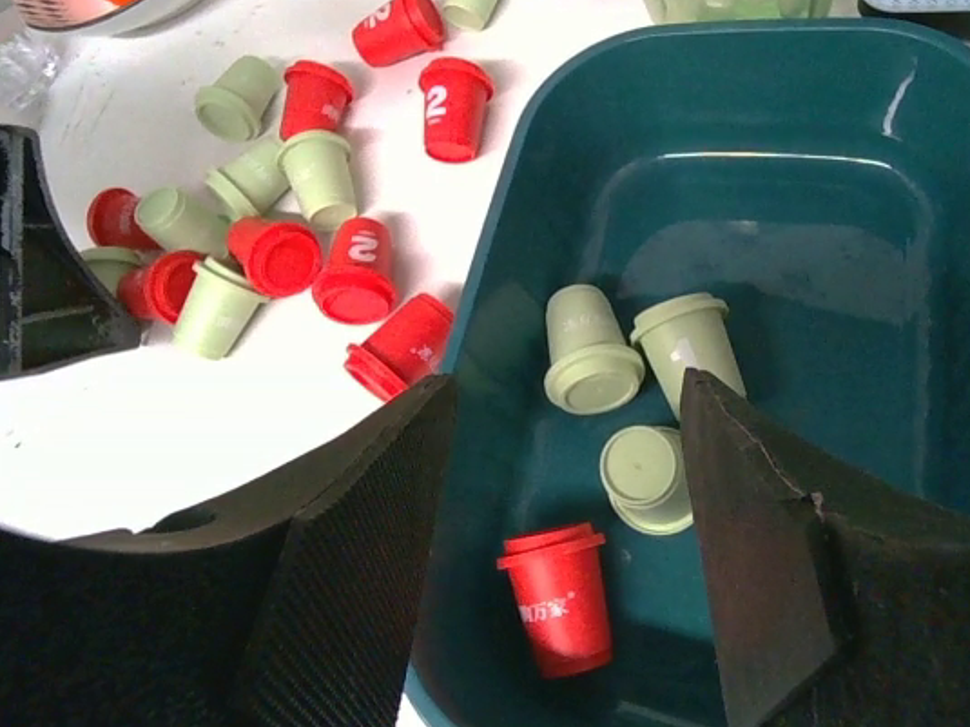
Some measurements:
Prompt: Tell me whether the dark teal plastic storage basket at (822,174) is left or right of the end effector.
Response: Pretty sure it's right.

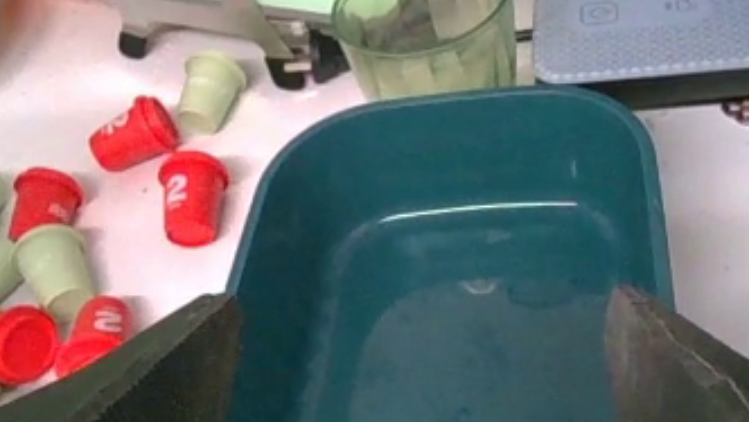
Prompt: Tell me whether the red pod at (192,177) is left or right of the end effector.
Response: Pretty sure it's left.

